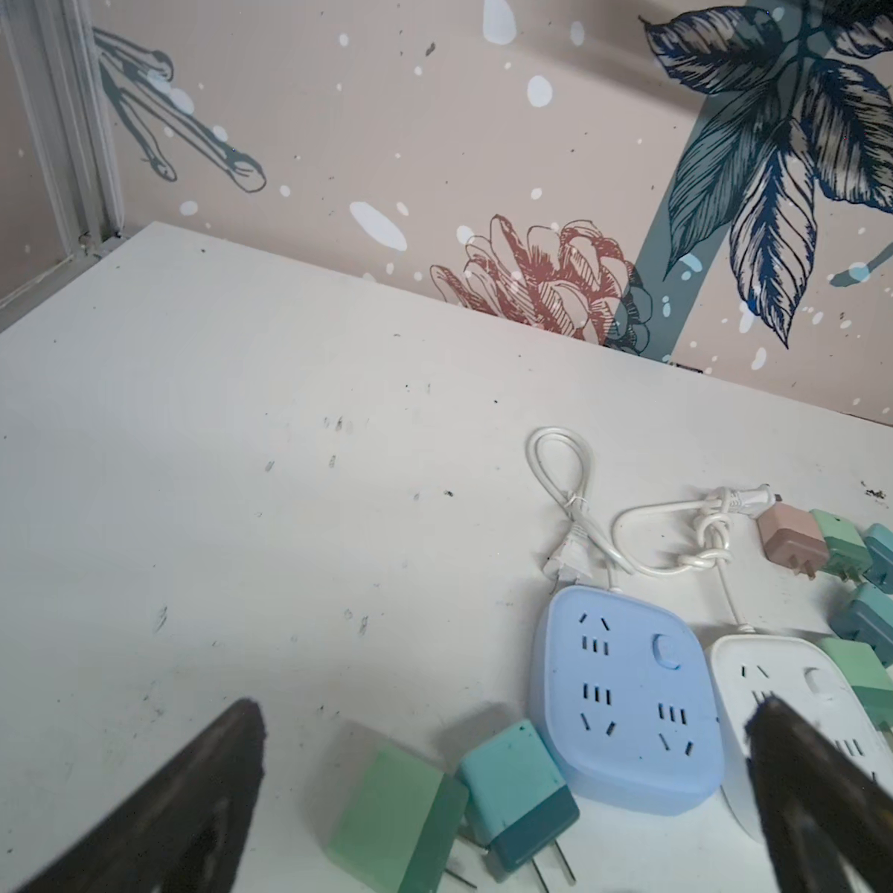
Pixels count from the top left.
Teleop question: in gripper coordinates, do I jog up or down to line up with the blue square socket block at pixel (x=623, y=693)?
Go down.
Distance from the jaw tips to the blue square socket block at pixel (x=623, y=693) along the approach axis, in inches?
4.5 inches.
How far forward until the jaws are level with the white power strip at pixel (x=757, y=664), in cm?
About 14.6 centimeters along the axis.
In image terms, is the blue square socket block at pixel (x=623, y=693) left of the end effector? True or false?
False
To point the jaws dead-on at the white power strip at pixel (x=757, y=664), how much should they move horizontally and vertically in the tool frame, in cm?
Move the gripper 15.3 centimeters to the right and 15.9 centimeters down.
